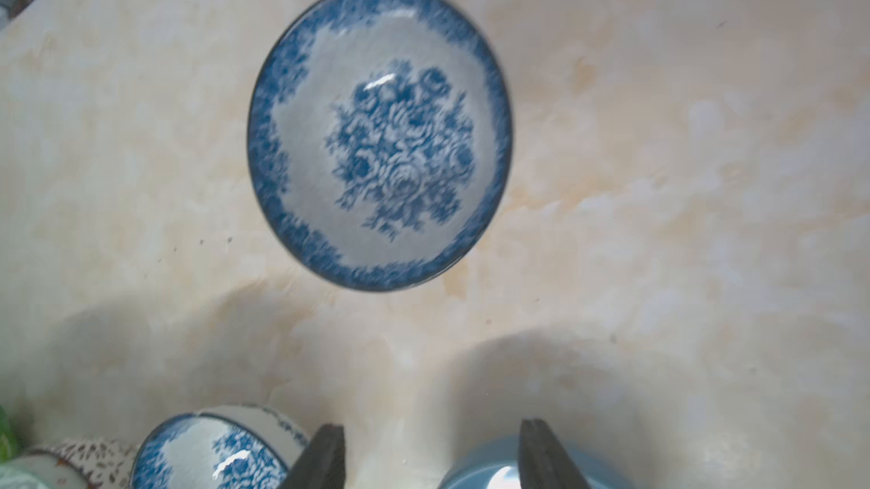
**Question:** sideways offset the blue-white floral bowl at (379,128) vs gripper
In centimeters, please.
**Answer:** Left 2.8 centimeters

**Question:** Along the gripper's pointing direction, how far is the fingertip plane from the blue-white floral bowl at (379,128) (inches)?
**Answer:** 5.8 inches

